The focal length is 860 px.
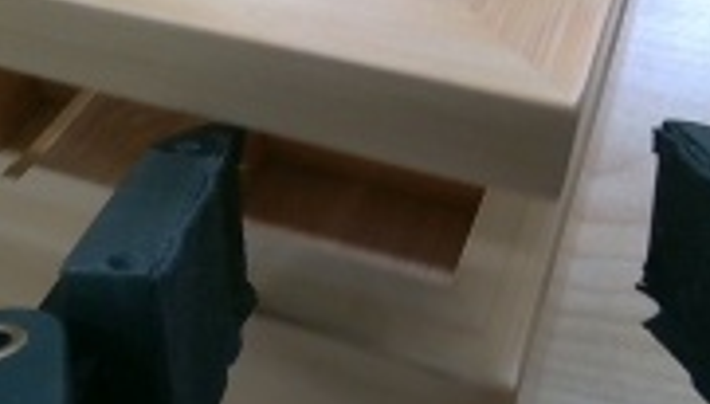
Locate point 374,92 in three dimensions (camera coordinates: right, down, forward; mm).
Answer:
(2, -10, 79)

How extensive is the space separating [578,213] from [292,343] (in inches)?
4.99

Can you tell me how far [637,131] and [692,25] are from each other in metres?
0.053

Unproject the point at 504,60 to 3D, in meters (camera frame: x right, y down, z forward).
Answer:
(0.014, -0.013, 0.078)

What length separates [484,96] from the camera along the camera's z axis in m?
0.076

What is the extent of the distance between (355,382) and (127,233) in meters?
0.040

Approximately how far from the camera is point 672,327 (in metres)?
0.094

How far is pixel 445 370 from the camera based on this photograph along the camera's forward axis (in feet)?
0.313

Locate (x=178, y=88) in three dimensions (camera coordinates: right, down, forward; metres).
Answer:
(-0.018, -0.012, 0.088)

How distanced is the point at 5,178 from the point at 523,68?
79 mm

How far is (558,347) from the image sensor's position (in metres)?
0.190

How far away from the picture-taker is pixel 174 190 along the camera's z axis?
8.0cm

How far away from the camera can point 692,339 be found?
0.089m

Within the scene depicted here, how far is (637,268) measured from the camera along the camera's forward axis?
203 millimetres

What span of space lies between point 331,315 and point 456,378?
0.052 feet

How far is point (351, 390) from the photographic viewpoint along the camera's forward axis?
107mm

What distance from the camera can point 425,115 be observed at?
3.11 inches

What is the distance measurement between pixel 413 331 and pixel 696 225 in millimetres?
33
